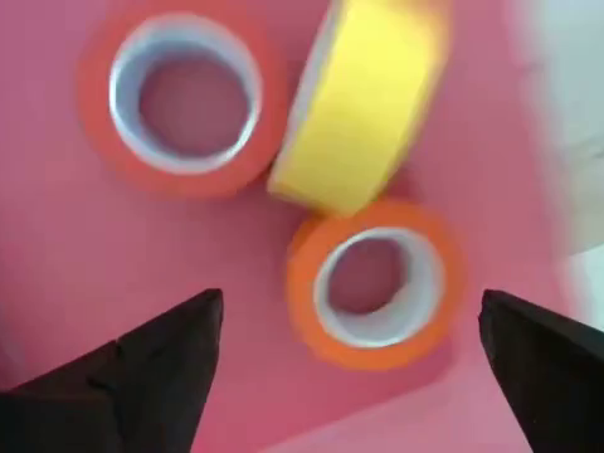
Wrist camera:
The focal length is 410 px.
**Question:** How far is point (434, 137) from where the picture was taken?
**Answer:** Approximately 15.3 cm.

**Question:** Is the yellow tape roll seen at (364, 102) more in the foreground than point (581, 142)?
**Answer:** Yes.

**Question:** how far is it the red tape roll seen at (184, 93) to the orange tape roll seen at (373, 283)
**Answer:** Approximately 9.9 cm.

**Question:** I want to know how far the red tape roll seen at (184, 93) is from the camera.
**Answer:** Approximately 14.1 cm.

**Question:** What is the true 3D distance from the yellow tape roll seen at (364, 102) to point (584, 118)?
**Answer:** Approximately 12.4 cm.

